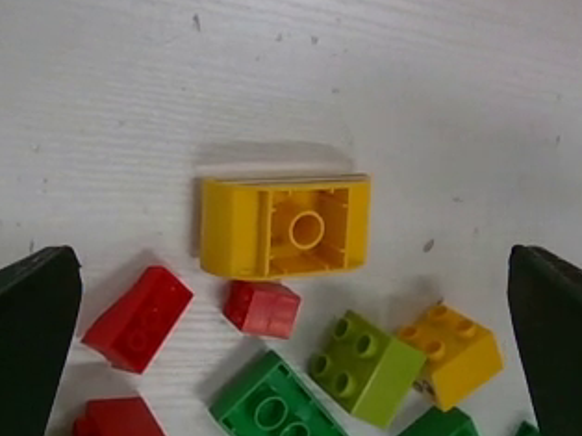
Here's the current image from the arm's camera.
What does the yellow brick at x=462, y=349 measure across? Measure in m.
0.031m
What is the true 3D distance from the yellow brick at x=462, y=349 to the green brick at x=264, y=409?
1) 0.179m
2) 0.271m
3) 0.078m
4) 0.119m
3) 0.078m
